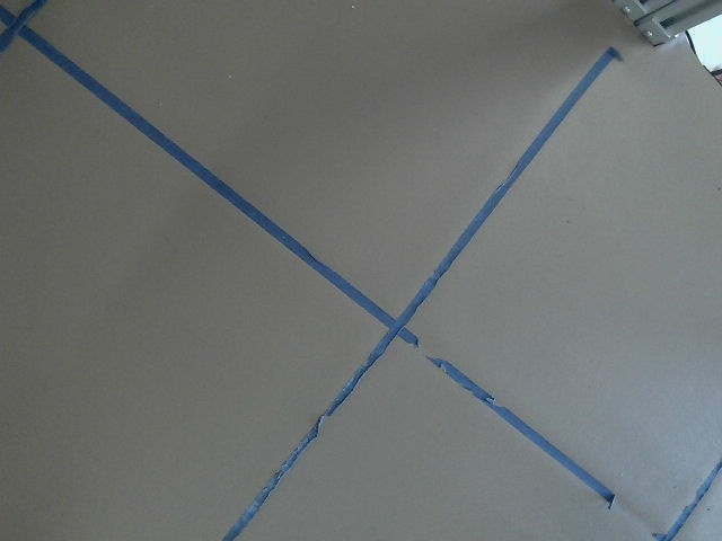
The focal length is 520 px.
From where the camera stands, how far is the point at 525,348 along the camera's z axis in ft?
1.70

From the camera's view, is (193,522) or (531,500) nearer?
(193,522)

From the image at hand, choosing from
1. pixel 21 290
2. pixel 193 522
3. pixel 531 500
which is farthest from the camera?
pixel 531 500

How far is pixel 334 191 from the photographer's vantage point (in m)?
0.47

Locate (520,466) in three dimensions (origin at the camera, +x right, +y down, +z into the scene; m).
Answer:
(0.160, 0.194, 0.528)

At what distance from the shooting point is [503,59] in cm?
48.9

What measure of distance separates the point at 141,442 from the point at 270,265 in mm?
189

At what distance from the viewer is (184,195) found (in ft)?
1.46

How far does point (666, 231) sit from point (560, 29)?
23.0 centimetres

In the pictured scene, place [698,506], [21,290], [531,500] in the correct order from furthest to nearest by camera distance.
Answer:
1. [698,506]
2. [531,500]
3. [21,290]

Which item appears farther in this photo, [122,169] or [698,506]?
[698,506]

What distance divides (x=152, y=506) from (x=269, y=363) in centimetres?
16.0

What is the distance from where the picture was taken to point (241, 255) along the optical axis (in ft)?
1.50

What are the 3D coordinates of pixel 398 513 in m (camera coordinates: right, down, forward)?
(0.036, 0.232, 0.506)

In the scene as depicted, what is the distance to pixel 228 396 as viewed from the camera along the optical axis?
1.527 ft

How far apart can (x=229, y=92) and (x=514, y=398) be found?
390 millimetres

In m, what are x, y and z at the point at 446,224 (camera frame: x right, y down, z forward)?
(0.079, -0.046, 0.492)

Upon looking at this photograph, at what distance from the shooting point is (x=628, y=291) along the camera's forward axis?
1.758 ft

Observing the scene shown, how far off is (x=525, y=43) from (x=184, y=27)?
12.04 inches

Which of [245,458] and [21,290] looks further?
[245,458]

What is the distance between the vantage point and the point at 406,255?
1.598 ft

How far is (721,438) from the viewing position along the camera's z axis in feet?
1.88

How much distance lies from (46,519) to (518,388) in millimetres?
441
